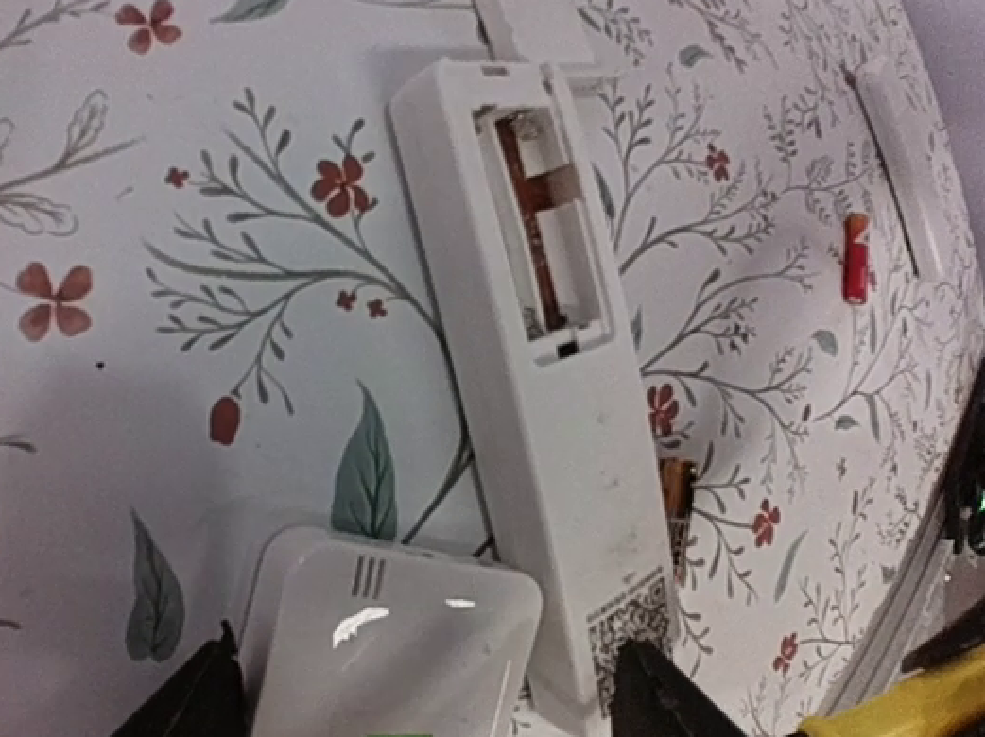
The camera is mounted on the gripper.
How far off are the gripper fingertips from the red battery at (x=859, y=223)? About 26.6 cm.
